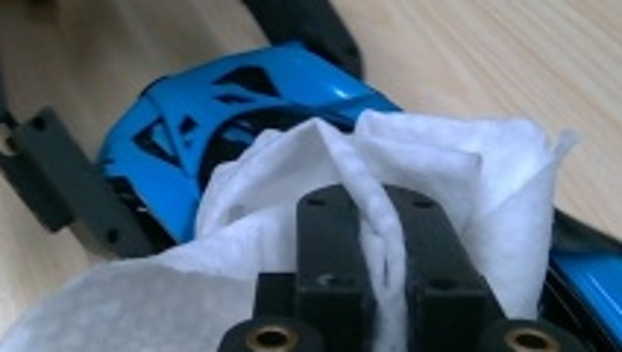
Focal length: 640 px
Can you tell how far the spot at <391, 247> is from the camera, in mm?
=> 86 mm
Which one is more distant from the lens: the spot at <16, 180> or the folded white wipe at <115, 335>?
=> the spot at <16, 180>
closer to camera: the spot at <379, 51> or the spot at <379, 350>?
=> the spot at <379, 350>
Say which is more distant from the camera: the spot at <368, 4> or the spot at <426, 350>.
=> the spot at <368, 4>
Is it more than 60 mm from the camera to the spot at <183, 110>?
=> yes
